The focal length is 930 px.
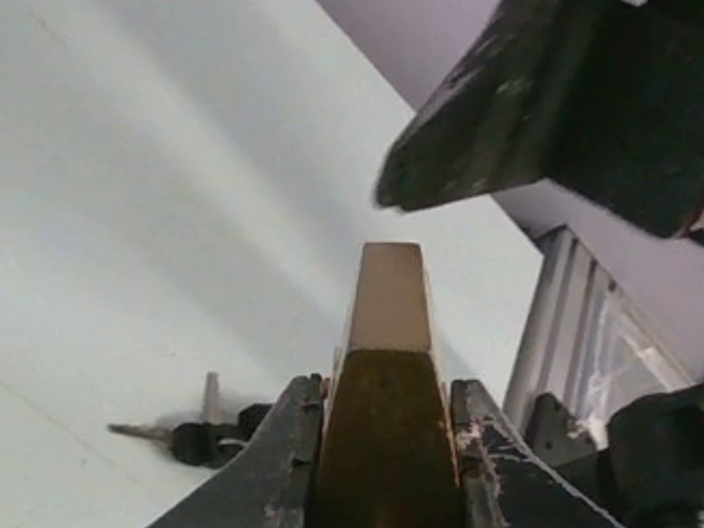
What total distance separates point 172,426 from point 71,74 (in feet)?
0.683

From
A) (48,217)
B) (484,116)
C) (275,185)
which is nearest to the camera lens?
(484,116)

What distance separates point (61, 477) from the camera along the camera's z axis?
0.416 m

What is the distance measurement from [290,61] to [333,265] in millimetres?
168

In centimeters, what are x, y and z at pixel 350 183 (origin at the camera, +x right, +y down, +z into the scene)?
(0.0, -5.7, 66.6)

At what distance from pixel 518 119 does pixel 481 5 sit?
579mm

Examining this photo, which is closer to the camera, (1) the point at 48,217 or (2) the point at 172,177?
(1) the point at 48,217

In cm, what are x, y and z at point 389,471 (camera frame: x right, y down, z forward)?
(0.4, 2.2, 9.9)

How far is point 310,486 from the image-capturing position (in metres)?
0.099

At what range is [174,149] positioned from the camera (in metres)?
0.557

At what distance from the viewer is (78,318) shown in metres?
0.459

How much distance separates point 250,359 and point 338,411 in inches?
16.86

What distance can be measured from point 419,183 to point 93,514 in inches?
11.57

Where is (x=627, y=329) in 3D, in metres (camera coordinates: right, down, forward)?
(0.261, 0.062, 0.859)

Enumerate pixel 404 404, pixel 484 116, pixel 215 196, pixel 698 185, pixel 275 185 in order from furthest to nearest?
1. pixel 275 185
2. pixel 215 196
3. pixel 698 185
4. pixel 484 116
5. pixel 404 404

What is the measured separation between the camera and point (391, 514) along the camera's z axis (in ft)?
0.318

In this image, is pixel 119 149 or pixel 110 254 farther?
pixel 119 149

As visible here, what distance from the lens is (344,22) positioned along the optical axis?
79.8 cm

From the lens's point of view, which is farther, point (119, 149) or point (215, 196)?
point (215, 196)

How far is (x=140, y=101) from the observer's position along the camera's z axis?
0.556m

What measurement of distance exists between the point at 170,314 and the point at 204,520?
1.386 feet

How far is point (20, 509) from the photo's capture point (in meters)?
0.397

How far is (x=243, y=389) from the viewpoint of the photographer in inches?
20.08
